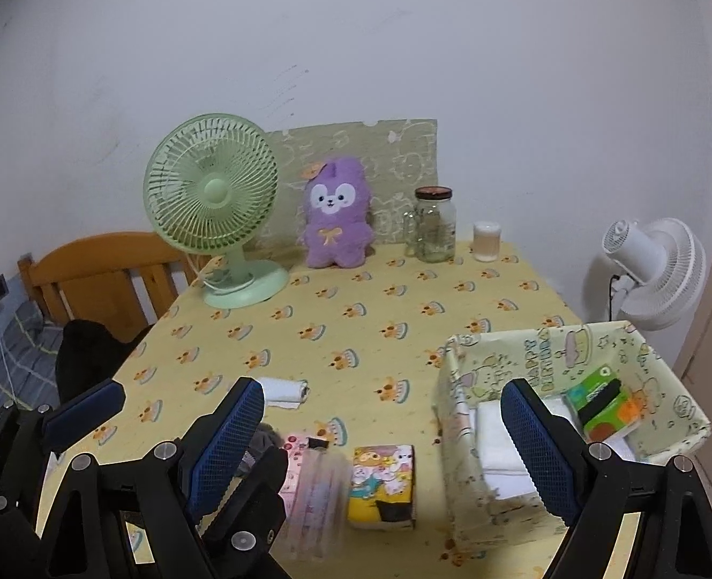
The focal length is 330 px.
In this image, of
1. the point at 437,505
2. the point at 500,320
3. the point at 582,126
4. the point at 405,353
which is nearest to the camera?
the point at 437,505

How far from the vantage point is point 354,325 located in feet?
1.543

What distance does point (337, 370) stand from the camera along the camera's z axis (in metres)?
0.388

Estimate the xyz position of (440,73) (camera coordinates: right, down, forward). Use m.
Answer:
(0.165, -0.447, 0.561)

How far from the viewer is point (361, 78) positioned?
0.577 m

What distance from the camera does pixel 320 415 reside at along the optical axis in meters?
0.327

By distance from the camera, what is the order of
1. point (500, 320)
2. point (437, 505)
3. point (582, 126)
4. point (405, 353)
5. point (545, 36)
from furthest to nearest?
1. point (582, 126)
2. point (545, 36)
3. point (500, 320)
4. point (405, 353)
5. point (437, 505)

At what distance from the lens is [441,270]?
59.8cm

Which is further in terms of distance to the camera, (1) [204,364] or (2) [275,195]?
(2) [275,195]

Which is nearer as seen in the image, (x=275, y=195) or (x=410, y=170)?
(x=275, y=195)

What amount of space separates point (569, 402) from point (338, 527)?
24.2 cm

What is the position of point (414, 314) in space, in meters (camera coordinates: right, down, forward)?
(0.085, 0.037, 0.476)

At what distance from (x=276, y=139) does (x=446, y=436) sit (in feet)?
2.121

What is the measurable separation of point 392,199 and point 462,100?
269 millimetres

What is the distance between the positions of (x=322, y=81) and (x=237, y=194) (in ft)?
1.104

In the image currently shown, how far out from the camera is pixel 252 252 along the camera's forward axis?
2.471 ft

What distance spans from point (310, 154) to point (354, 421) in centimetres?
55.0

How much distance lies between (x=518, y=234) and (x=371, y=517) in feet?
2.299

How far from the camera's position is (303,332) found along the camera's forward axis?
1.538ft

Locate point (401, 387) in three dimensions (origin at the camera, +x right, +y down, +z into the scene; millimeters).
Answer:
(49, 108, 351)

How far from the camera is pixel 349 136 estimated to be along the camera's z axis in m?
0.638

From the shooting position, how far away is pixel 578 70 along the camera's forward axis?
50.7cm

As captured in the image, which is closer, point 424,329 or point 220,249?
point 424,329
